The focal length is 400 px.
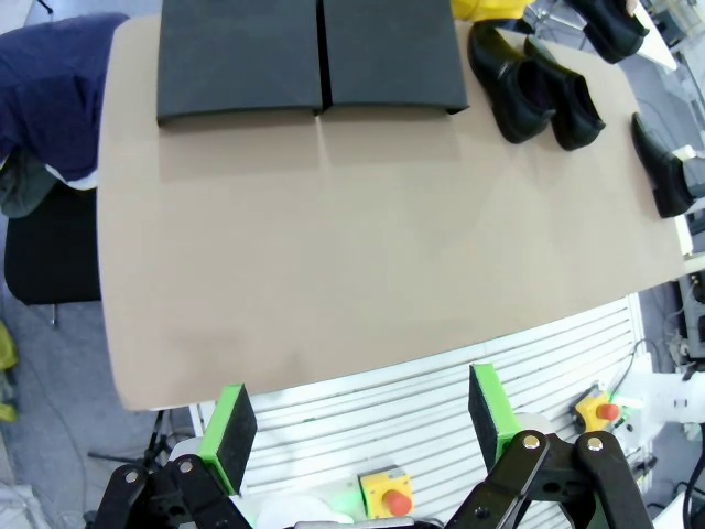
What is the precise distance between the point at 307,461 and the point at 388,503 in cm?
15.0

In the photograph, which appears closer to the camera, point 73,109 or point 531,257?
point 531,257

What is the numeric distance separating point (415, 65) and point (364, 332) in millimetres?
385

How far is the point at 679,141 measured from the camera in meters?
2.324

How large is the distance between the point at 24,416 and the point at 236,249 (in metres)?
1.325

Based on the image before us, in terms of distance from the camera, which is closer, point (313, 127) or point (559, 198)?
point (313, 127)

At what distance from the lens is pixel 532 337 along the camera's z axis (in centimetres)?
75.5

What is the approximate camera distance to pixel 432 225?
0.573 m

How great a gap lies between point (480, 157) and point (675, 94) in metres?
3.569

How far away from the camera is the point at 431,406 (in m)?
0.678

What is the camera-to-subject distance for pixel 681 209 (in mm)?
711

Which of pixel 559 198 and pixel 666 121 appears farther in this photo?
pixel 666 121

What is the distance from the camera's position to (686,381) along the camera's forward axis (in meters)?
0.612

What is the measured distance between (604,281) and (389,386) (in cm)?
45.3

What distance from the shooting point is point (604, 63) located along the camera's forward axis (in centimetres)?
80.7

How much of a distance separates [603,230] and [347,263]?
526mm

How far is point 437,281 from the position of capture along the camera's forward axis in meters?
0.561

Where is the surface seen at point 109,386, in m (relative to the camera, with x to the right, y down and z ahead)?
(-0.844, 0.396, 1.162)

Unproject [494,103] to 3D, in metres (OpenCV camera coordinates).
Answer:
(0.242, -0.292, 0.625)

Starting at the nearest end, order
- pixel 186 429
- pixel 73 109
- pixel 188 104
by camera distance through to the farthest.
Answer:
pixel 188 104, pixel 73 109, pixel 186 429

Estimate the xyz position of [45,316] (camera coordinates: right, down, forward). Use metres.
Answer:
(-1.110, 0.164, 1.129)

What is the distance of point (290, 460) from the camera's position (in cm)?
59.9

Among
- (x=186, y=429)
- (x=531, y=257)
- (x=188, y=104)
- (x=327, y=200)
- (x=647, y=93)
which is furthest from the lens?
(x=647, y=93)
